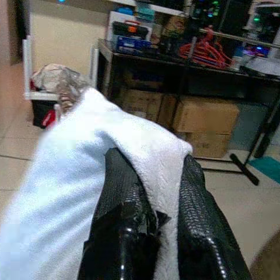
(1) How far is the spot at <100, 138> from me, looking through this camera? (in centimeters)
Solution: 11.8
(2) Let me check the distance from the spot at <183, 159> to the white fabric @ <56, 199>. (in centimeters)
Solution: 7.1
(3) how far is the spot at <197, 43> from the spot at <53, 174> in real life
(in centimeters)
Solution: 131.5
